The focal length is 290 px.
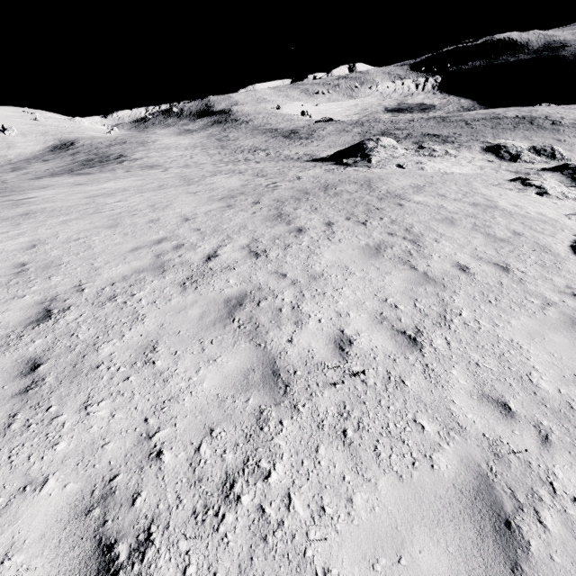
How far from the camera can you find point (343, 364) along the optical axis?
3.93 metres

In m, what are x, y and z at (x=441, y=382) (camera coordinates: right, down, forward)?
(1.99, 1.22, 3.74)

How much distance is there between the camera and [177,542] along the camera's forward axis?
7.41ft

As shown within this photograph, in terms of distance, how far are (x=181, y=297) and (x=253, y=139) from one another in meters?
75.0

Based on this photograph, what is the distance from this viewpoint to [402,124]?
185ft

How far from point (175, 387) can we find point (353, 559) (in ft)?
7.98

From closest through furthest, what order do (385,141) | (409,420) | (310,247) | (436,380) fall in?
(409,420), (436,380), (310,247), (385,141)

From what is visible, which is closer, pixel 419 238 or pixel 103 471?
pixel 103 471

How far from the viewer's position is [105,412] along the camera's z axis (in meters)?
3.19

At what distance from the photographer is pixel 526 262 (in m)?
7.15

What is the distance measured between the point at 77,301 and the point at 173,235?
370cm

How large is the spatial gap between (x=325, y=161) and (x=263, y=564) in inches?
1295

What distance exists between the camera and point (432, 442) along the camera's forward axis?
9.97 feet

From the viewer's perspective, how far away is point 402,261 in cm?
679

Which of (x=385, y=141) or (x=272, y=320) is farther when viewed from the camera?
(x=385, y=141)

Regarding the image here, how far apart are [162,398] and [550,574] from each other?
12.3ft

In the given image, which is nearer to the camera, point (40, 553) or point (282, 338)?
point (40, 553)

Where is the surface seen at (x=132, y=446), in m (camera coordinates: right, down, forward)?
(-1.55, 1.59, 2.88)

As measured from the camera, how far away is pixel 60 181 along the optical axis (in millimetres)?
17875

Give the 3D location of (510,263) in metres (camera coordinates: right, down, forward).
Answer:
(5.44, -0.60, 7.04)

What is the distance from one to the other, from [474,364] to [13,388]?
5.93 metres

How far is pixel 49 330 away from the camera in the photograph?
14.5 feet

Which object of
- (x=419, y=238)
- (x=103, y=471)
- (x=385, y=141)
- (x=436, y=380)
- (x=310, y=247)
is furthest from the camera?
(x=385, y=141)
